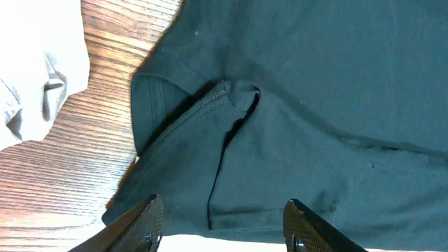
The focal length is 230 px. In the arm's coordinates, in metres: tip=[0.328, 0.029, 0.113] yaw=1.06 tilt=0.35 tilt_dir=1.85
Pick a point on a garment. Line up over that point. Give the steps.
Garment: pixel (44, 57)
Going straight down, the gripper lands at: (191, 135)
Offset right in the picture ~ -0.090 m
Offset up in the picture ~ 0.065 m
Picture right, in the arm's axes = (cos(yaw), sin(yaw)) = (cos(1.06), sin(1.06)) = (0.489, 0.872)
Picture up, in the arm's axes = (-sin(yaw), cos(yaw)) = (-0.872, 0.489)
Move = offset right * picture right + offset up * picture up = -0.090 * (0.489, 0.872) + 0.065 * (-0.872, 0.489) = (-0.101, -0.047) m
New position = tip + move = (0.328, 0.029) + (-0.101, -0.047) = (0.227, -0.018) m
Length of the move = sqrt((-0.101)**2 + (-0.047)**2) = 0.111 m
Lined up before moving (within 0.02 m)? 0.111 >= 0.02, so no
